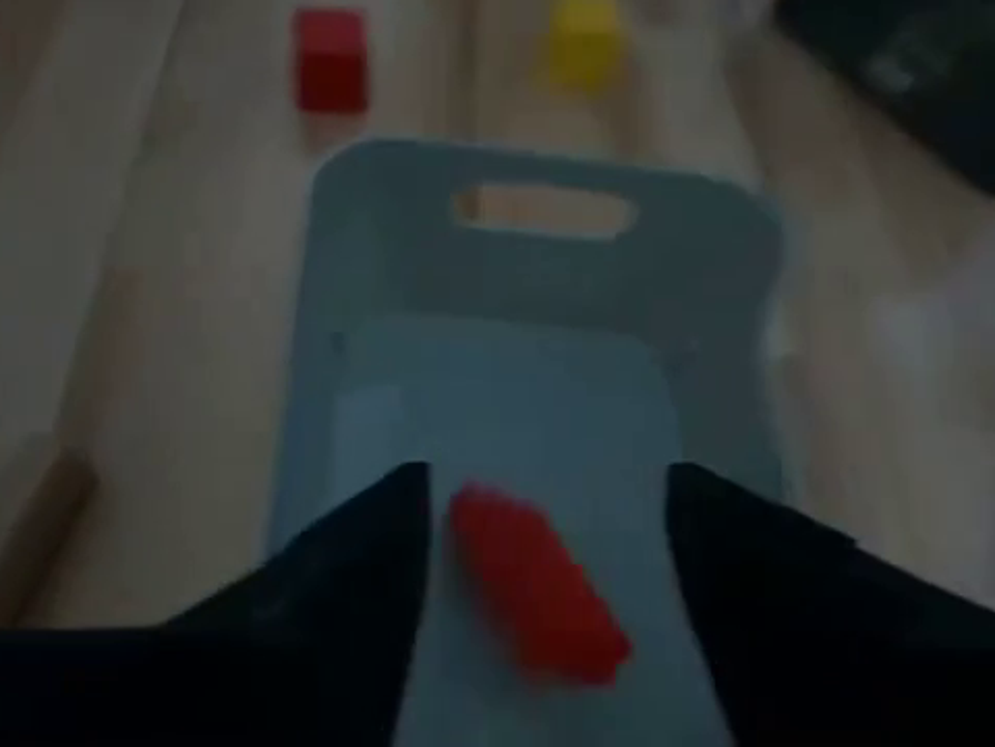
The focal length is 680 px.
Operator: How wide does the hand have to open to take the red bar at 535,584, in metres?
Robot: 0.03 m or so.
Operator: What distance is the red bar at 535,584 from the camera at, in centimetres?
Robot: Maybe 19 cm.
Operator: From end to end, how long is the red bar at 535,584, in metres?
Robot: 0.07 m.
